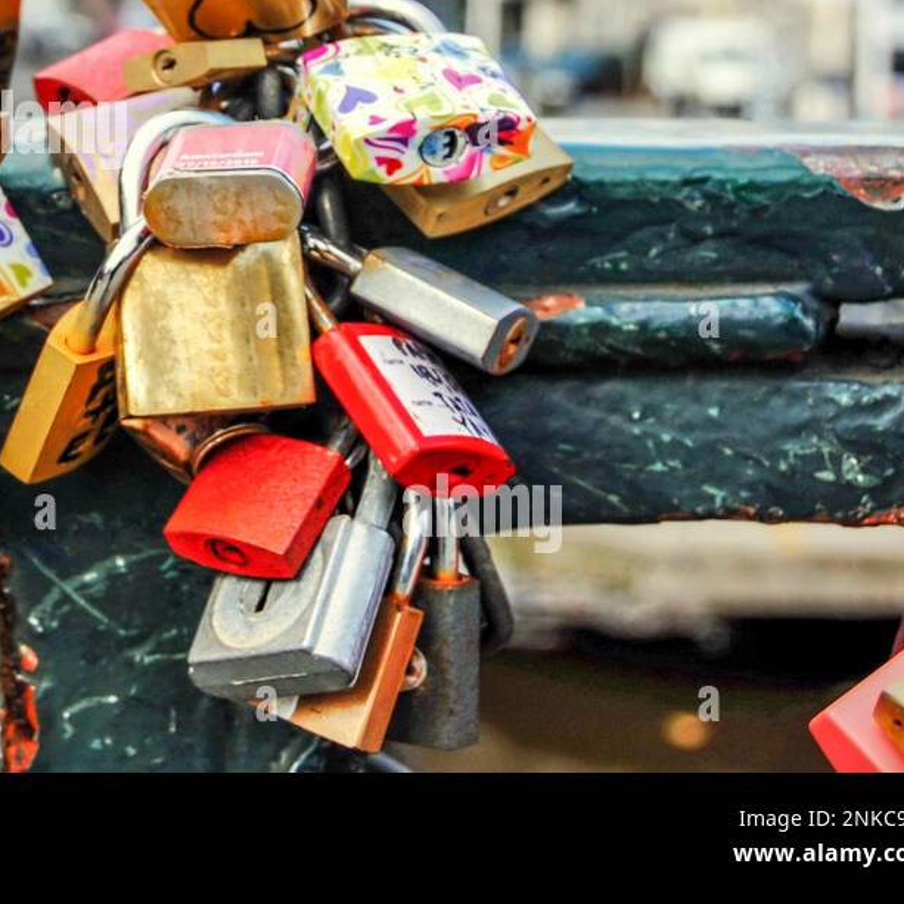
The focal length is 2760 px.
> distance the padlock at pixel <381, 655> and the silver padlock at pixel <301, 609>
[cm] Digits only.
1.8
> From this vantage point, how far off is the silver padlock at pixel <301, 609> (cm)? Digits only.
51.9
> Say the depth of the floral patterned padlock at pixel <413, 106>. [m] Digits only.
0.536
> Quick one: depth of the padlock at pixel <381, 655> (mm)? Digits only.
522
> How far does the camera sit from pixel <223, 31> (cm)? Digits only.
58.1
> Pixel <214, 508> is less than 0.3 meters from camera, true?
No
